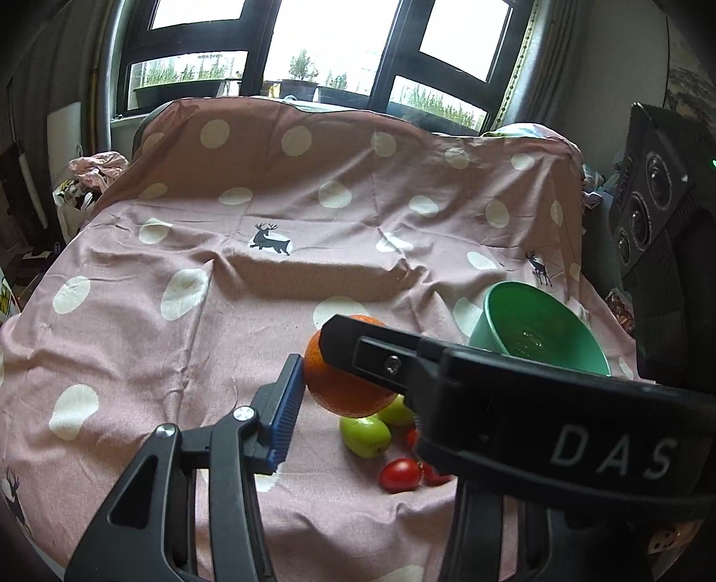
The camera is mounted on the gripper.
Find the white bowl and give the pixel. I can't find the white bowl in this picture.
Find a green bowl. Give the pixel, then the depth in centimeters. [542, 331], 33 cm
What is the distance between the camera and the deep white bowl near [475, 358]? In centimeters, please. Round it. This photo doesn't show any deep white bowl.
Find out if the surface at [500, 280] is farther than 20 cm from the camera yes
